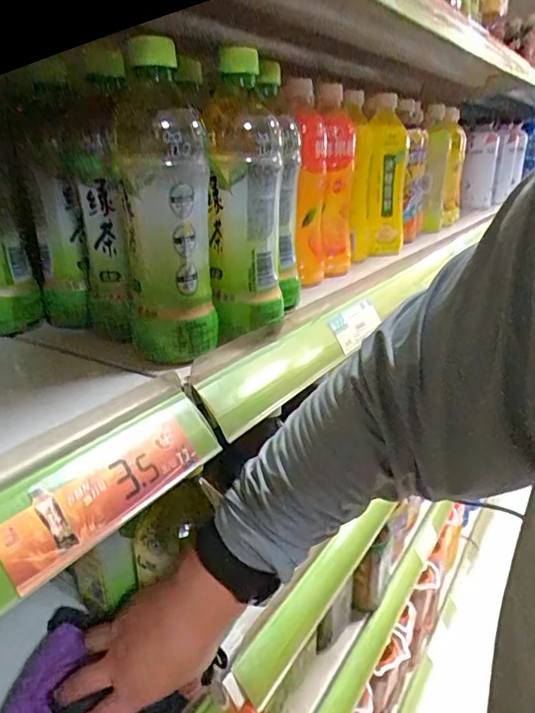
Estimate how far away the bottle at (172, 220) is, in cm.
38.4
